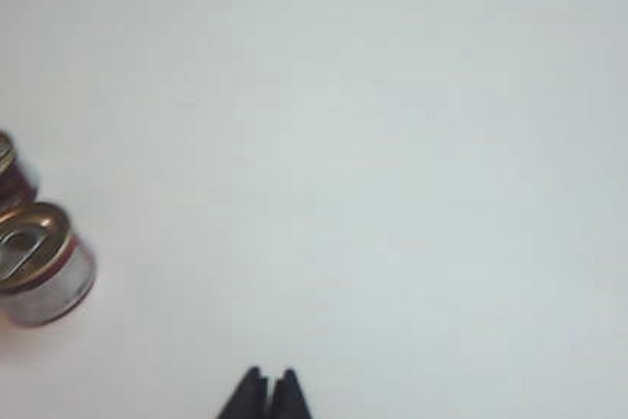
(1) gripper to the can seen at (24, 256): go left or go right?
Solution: Looks like left.
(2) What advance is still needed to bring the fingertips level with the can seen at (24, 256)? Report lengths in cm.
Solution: 19 cm or so.
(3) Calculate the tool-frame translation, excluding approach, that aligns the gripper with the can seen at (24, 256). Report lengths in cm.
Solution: The gripper should go 15 cm left and 15 cm down.
